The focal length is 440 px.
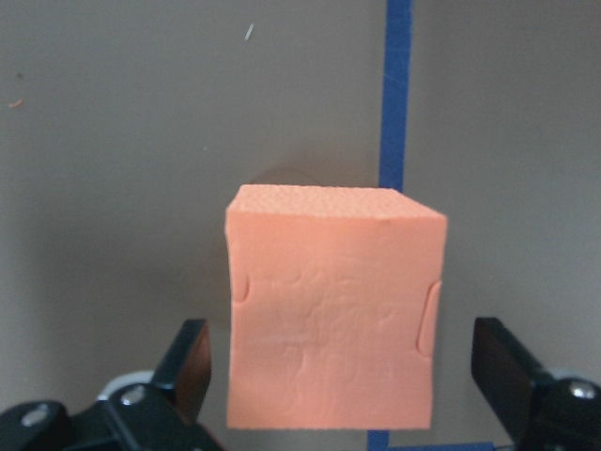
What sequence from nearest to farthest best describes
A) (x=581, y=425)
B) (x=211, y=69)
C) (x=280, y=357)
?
(x=581, y=425)
(x=280, y=357)
(x=211, y=69)

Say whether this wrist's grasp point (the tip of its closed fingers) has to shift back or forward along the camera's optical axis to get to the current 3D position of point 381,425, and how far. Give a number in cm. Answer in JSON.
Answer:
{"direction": "back", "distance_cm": 4.0}

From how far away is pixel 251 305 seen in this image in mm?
111

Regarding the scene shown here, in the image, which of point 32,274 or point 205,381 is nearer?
point 205,381

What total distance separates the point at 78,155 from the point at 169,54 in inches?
2.01

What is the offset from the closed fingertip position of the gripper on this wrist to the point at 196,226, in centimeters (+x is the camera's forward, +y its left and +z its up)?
(1.4, 5.5, 3.8)

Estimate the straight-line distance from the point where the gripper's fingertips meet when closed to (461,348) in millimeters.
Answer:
65

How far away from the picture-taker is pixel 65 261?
6.79 inches

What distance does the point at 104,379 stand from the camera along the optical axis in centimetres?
18.3

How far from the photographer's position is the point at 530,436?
0.080m

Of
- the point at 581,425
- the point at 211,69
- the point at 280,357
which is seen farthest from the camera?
the point at 211,69

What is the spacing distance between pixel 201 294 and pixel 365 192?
78 millimetres

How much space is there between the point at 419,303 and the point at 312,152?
7.9 centimetres

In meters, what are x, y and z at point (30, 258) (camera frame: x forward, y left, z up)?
(0.171, 0.109, -0.014)

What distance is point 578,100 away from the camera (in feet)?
0.564

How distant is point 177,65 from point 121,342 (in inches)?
4.42

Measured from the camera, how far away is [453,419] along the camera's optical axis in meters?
0.197

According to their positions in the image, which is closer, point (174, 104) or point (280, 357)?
point (280, 357)

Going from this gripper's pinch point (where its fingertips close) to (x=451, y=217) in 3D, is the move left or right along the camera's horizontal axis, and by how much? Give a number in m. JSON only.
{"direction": "right", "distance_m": 0.047}

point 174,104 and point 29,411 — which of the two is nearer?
point 29,411

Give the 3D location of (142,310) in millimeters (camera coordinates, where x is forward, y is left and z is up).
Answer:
(178, 67, -35)

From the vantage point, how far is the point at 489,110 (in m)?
0.171

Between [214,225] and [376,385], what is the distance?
89mm

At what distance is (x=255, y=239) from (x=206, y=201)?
7.0 cm

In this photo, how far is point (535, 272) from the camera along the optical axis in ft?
0.609

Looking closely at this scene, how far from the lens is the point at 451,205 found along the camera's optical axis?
17.7cm

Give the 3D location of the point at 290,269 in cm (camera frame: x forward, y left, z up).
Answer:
(11.0, 0.4, -1.1)
